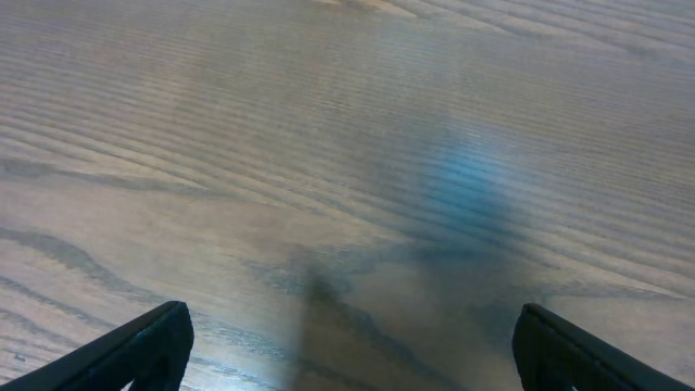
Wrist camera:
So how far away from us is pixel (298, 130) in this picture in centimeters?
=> 22.8
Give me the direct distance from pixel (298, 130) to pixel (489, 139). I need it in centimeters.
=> 12.3
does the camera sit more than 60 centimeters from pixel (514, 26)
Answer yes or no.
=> no
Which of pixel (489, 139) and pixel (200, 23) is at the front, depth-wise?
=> pixel (489, 139)
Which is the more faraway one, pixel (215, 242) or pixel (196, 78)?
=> pixel (196, 78)
